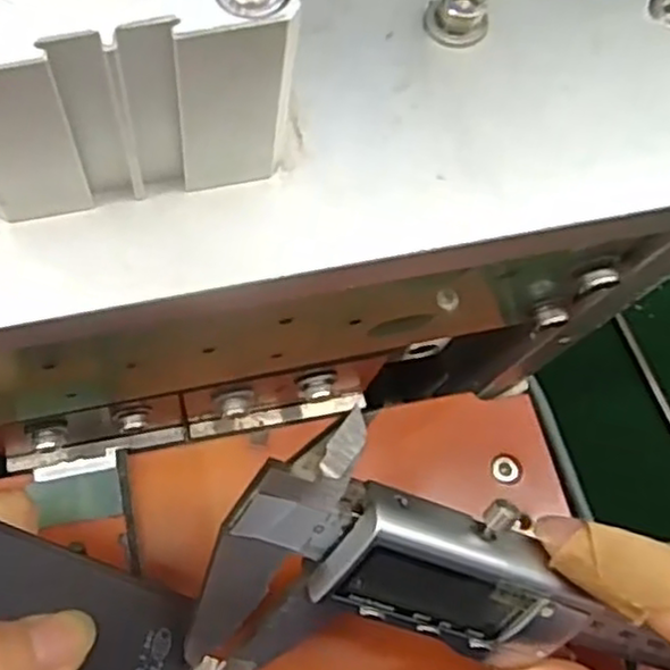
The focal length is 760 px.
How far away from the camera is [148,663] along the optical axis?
0.185 metres

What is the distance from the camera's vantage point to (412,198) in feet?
0.458

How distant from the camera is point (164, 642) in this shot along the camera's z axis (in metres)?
0.188

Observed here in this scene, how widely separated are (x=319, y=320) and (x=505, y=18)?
0.071m

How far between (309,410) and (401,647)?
3.02 inches

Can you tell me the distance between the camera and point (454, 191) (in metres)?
0.140

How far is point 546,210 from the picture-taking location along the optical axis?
0.464 feet

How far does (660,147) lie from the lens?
149 millimetres

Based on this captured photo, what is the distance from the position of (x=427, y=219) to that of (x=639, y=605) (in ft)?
0.302

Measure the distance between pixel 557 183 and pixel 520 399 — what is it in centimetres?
14.0

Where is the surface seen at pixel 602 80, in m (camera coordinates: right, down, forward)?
(0.048, -0.048, 0.154)

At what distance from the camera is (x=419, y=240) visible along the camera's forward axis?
5.37 inches

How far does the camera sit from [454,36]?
5.98 inches

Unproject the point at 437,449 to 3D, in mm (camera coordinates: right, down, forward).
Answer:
(31, 37, 266)

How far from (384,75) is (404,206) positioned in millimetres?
27

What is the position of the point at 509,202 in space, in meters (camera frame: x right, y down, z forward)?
(0.028, -0.023, 0.141)

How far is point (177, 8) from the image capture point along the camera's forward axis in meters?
0.096
